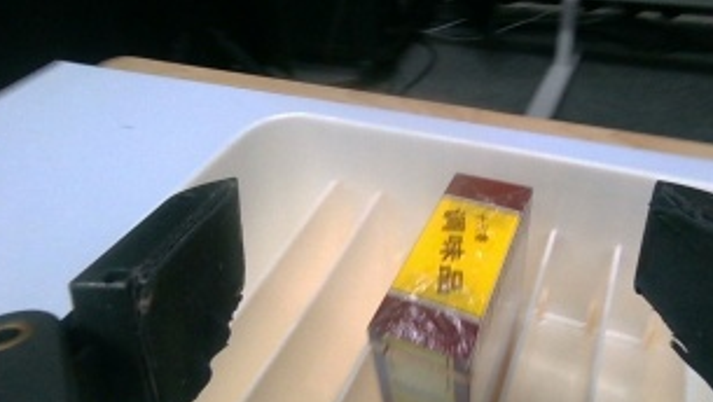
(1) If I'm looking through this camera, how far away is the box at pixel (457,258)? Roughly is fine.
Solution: 0.12 m
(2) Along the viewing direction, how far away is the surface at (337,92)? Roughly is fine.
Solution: 0.48 m
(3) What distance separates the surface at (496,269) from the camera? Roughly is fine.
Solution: 0.12 m
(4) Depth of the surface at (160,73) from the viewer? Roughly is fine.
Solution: 0.56 m
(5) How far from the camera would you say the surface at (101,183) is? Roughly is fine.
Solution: 0.39 m
